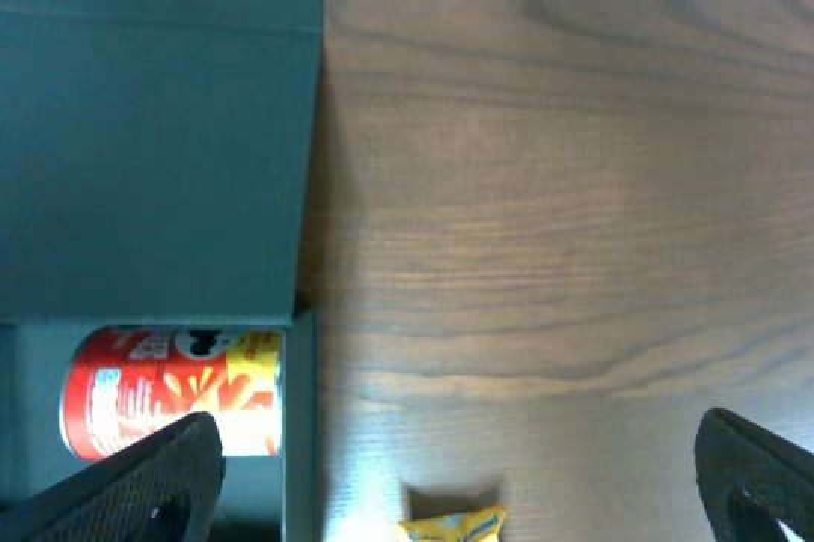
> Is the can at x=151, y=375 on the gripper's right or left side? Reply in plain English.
The side of the gripper that the can at x=151, y=375 is on is the left.
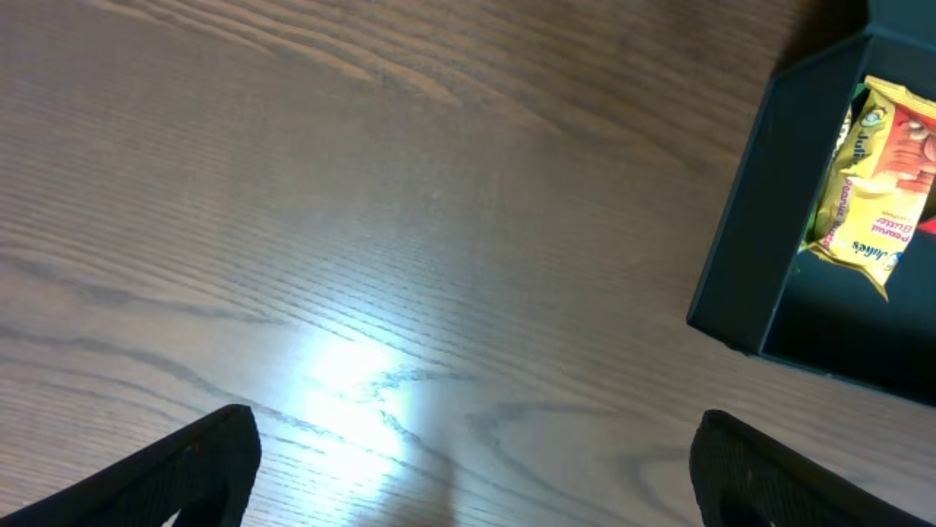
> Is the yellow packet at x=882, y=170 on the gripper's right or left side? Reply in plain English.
The side of the gripper that the yellow packet at x=882, y=170 is on is the right.
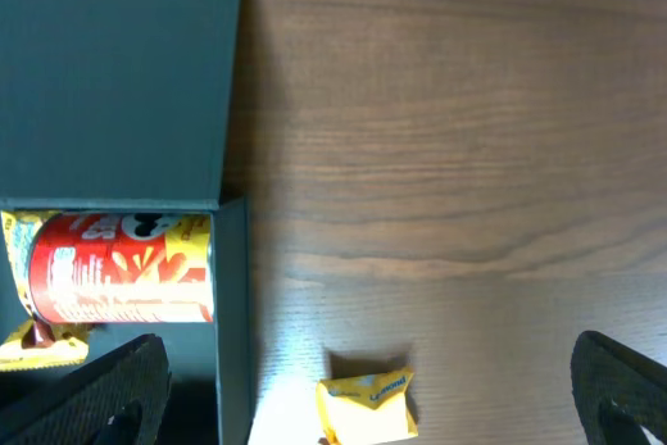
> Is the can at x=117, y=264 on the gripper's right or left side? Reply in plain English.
The side of the gripper that the can at x=117, y=264 is on is the left.
